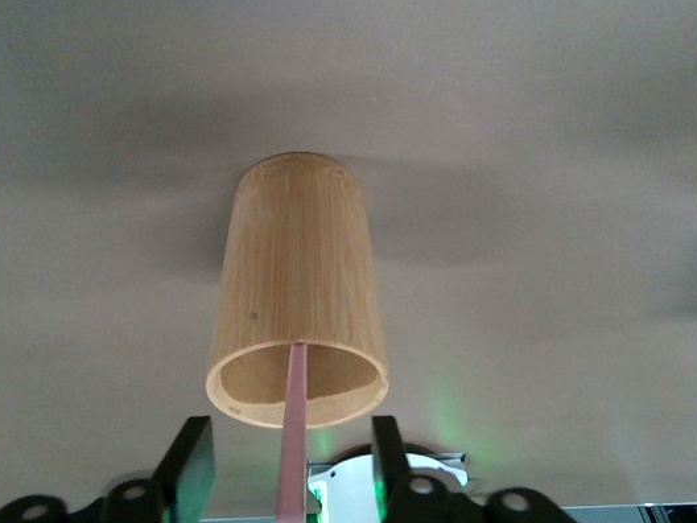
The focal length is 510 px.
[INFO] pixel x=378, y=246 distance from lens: 34.4 centimetres.
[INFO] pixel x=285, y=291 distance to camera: 22.5 centimetres.
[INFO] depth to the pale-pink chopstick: 15.1 centimetres.
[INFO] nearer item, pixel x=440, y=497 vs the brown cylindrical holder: Pixel x=440, y=497.
